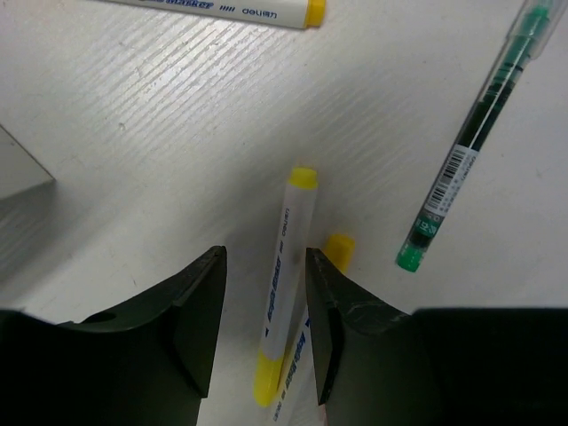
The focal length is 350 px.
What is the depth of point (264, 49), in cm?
13.2
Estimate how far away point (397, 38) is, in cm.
13.3
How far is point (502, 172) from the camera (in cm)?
15.2
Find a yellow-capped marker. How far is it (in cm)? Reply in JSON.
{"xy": [300, 193], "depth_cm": 14.4}
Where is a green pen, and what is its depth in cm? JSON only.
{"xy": [537, 19], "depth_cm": 12.9}
